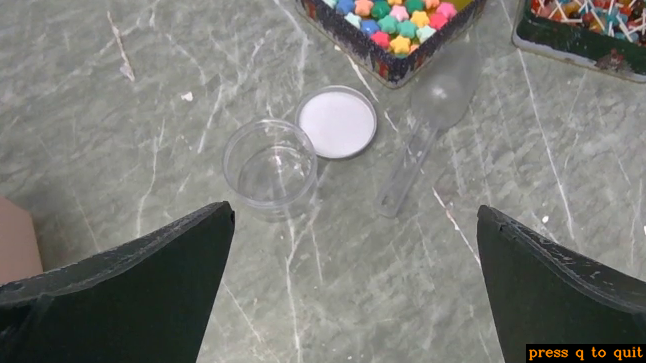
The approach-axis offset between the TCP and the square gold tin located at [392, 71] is 28.3 centimeters.
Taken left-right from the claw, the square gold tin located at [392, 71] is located 2.7 centimeters right.
